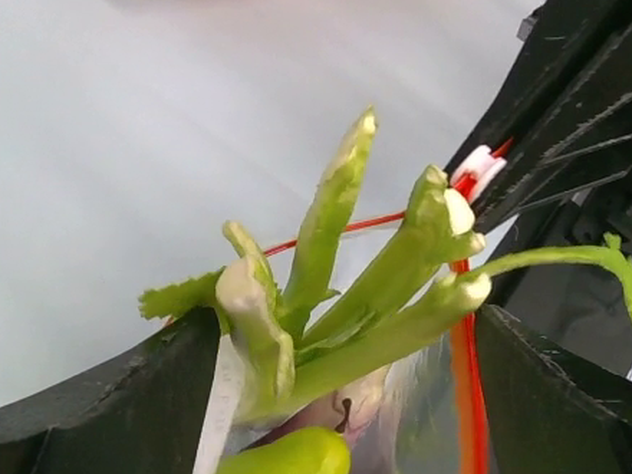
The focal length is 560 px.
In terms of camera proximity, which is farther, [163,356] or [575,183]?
[575,183]

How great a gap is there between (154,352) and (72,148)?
34.4cm

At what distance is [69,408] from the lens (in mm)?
83

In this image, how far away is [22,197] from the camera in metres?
0.395

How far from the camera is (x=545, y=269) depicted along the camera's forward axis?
45.2 cm

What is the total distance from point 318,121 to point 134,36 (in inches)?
6.09

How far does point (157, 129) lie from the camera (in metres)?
0.428

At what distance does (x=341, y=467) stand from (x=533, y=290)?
0.838 feet

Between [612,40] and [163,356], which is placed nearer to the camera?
[163,356]

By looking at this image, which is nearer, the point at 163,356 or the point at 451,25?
the point at 163,356

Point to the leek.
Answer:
(362, 292)

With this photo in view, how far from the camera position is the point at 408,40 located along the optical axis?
0.488 metres

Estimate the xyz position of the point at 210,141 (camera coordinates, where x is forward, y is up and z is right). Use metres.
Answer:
(0.434, 0.073, -0.080)

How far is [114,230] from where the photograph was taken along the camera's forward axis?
0.402m

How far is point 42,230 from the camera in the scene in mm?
392

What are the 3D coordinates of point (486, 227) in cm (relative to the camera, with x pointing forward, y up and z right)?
(18.2, 0.3, 5.5)

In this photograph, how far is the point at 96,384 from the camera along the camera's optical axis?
0.095m

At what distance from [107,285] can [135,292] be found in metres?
0.019
